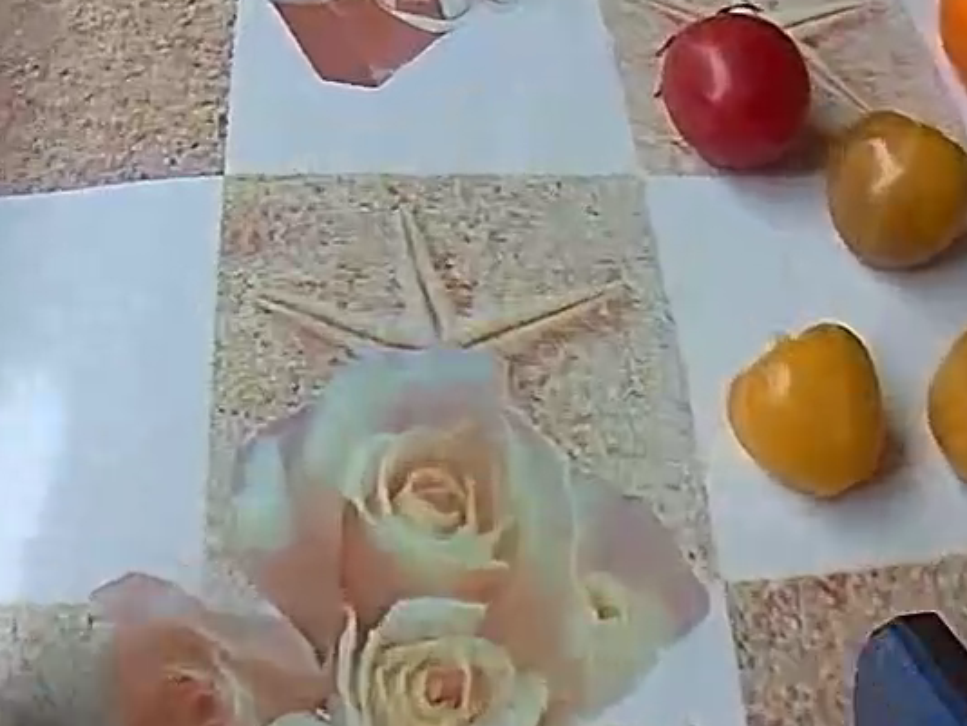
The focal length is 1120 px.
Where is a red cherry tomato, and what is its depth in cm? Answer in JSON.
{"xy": [737, 85], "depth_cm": 15.8}
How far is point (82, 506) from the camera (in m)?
0.14
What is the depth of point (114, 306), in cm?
15.2
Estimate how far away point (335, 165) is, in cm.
16.7
